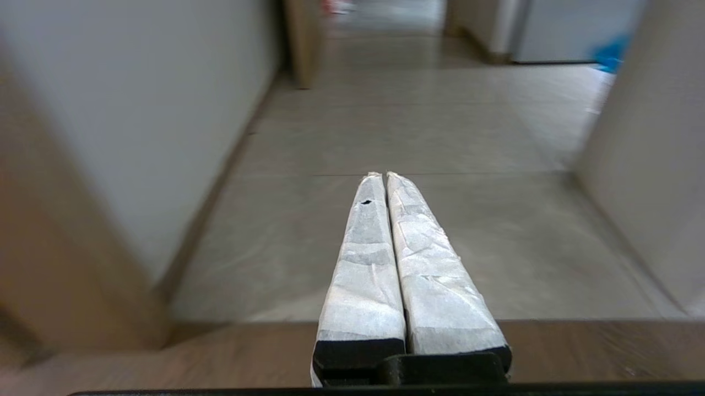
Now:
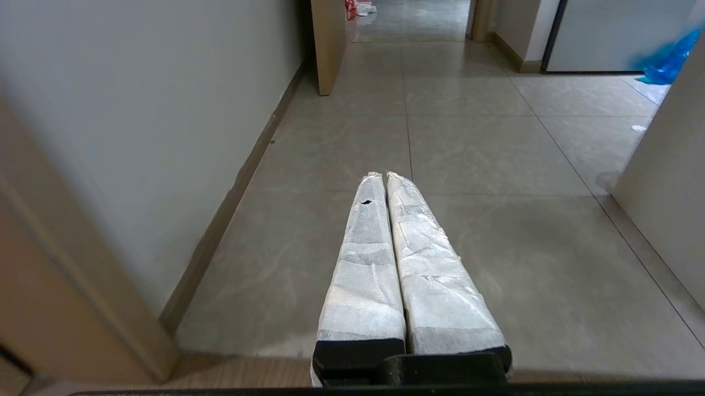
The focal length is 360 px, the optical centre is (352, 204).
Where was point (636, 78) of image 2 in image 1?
[594, 67]
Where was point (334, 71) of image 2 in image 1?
[312, 65]
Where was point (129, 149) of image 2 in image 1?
[122, 130]
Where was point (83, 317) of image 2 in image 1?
[86, 282]
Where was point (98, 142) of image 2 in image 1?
[95, 121]
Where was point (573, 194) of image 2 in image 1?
[537, 171]
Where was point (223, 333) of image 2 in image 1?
[215, 303]
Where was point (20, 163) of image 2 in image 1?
[30, 133]
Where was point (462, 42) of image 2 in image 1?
[436, 37]
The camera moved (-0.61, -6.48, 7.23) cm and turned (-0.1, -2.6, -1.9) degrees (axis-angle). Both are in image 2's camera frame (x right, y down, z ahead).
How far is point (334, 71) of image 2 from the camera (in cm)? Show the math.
Match in image 1: (312, 65)
Lens distortion: small
Corrected for the turn = (312, 65) rotated by (0.1, 2.6, 1.9) degrees = (333, 64)
Disparity in y = 64 − 71 = -7 px, too small to triangulate
Estimated depth ≈ 201.0 cm
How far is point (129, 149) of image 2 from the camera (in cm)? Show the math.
Match in image 1: (122, 130)
Lens distortion: small
Corrected for the turn = (122, 130) rotated by (0.1, 2.6, 1.9) degrees = (147, 124)
Disparity in y = 124 − 149 = -25 px
Pixels from centre = 124 − 204 = -80 px
Depth = (focal length × move down − pixels from centre × move ahead) / disparity = (360 × (-6.48) − (-80) × 7.23) / (-25) = (-2332.8 − (-578.4)) / (-25) = -1754.4 / (-25) = 70.2 cm
